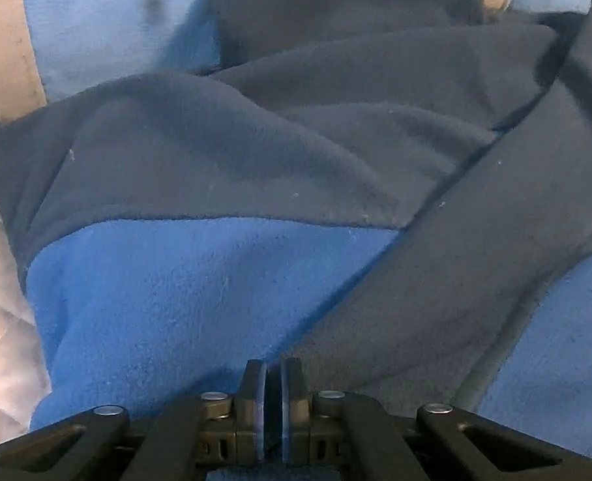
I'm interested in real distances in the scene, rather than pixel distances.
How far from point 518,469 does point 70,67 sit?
12.55 inches

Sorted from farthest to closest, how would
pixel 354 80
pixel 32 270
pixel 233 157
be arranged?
pixel 354 80
pixel 233 157
pixel 32 270

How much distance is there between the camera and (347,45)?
255mm

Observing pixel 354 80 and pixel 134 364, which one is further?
pixel 354 80

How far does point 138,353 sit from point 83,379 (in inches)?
0.80

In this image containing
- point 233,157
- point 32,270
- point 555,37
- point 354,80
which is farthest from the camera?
point 555,37

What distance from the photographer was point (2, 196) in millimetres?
219

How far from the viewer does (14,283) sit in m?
0.219

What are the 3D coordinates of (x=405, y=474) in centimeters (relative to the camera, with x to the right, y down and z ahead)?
(1.8, 3.7, 6.9)

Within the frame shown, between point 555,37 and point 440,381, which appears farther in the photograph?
point 555,37

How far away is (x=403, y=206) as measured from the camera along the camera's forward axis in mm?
189

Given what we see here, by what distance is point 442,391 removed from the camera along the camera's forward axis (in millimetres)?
144

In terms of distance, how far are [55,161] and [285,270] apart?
127mm

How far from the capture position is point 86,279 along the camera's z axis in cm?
15.7

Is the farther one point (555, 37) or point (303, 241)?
point (555, 37)

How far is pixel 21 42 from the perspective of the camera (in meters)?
0.250

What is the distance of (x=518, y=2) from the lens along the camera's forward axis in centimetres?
38.1

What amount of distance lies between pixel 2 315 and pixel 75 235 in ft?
0.287

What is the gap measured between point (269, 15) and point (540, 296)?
0.234 meters

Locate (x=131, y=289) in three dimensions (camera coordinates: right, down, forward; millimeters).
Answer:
(-55, 16, 153)

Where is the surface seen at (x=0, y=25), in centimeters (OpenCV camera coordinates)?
(-18.1, -13.6, 23.5)

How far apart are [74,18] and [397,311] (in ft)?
0.851

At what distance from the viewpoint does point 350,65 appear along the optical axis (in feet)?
0.829
